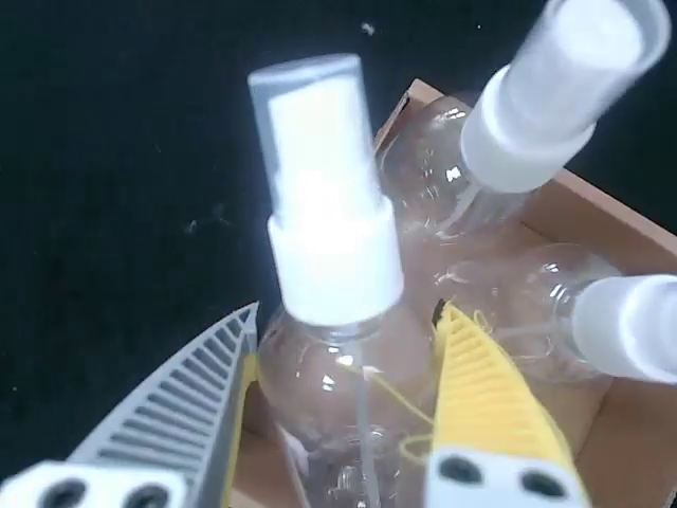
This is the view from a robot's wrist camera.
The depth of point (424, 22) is 21.1 cm.
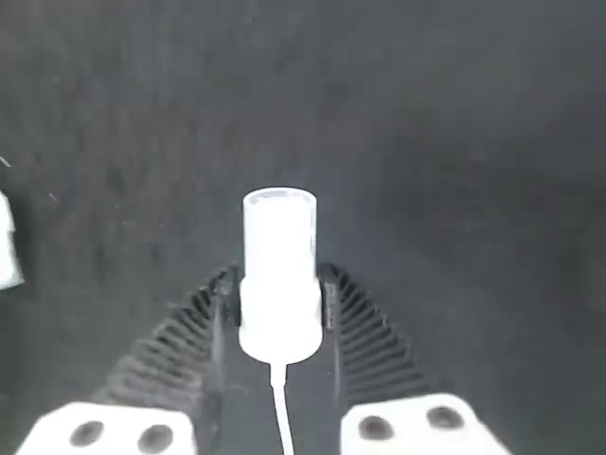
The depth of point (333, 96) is 20.6 cm.
